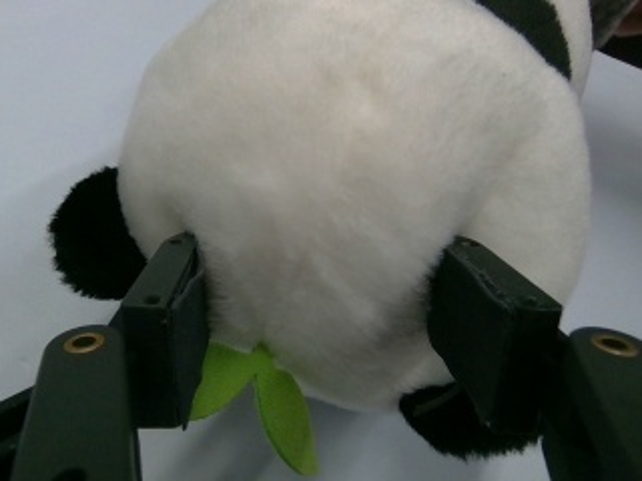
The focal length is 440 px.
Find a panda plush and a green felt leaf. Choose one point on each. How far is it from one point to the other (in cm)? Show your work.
Panda plush: pixel (356, 127), depth: about 8.9 cm
Green felt leaf: pixel (297, 427), depth: about 10.2 cm
Offset in the image plane: about 6.8 cm
Depth offset = 10.2 - 8.9 = 1.3 cm
Total distance = sqrt(offset in the image plane^2 + depth offset^2) = sqrt(6.8^2 + 1.3^2) = 6.9 cm
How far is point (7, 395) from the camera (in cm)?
13.2
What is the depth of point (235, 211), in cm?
8.9
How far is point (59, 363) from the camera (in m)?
0.061
